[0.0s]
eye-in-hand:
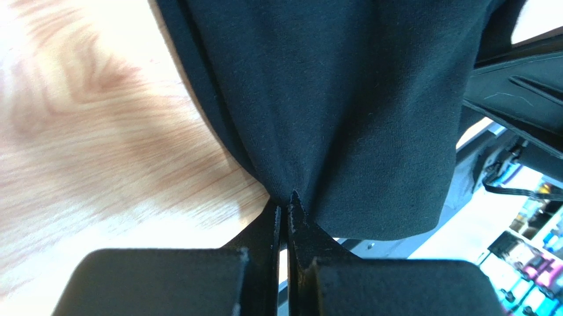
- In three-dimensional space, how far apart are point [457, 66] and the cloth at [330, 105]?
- 79 mm
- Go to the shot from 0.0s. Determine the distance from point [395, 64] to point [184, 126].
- 101 mm
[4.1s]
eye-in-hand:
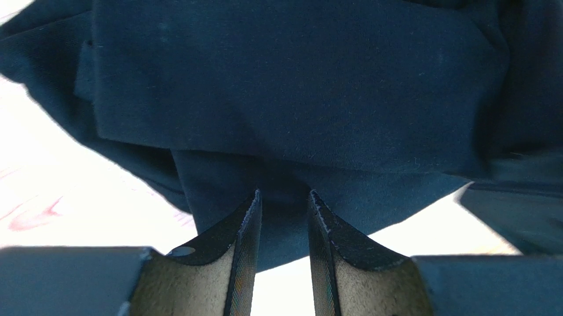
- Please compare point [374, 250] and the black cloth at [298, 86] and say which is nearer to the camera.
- point [374, 250]
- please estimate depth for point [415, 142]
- 128 mm
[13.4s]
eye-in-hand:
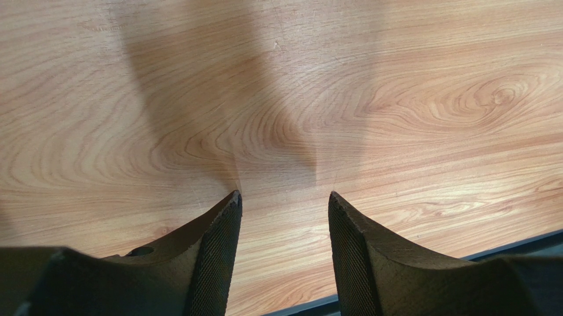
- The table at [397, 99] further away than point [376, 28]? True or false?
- true
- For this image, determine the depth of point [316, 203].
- 172 mm
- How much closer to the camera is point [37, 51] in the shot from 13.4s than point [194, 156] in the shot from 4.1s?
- 39 mm
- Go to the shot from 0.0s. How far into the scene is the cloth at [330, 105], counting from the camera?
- 137 mm
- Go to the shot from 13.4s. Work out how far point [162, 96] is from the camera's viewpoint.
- 113 mm
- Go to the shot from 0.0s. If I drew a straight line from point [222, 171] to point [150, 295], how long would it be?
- 96 mm
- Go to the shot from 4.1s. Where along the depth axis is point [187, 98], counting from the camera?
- 118 mm
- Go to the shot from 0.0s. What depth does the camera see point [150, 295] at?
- 30 mm
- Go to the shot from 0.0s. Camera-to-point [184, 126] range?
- 104 mm
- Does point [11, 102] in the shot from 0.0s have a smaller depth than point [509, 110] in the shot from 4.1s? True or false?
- true
